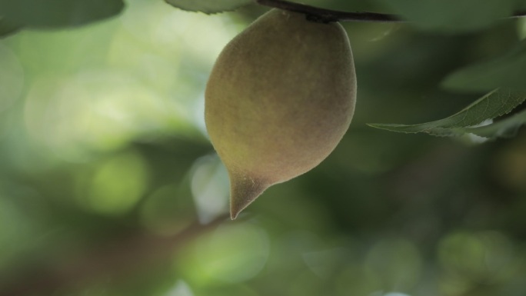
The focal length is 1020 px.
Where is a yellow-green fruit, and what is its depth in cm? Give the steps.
Location: (278, 101)
Endpoints: (231, 214), (314, 23)
Size in pixels = √((314 − 231)² + (214 − 23)²) = 208 px
Physical size ≈ 5.9 cm
Depth = focal length × physical size / size in pixels = 1020 × 5.9 / 208 = 28.9 cm
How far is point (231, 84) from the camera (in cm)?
28.8
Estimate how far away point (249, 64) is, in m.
0.286
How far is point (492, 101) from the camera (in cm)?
29.9
